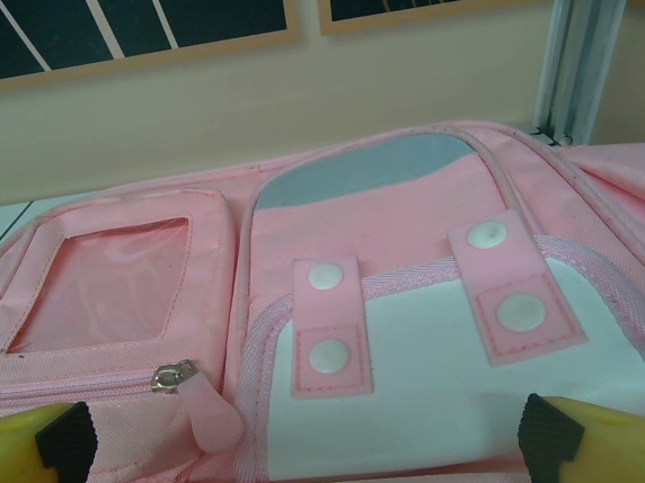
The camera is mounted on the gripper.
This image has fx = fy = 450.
Input: fingers to the pink plastic buckle at <524, 316> how far
Use cm.
Output: roughly 7.4 cm
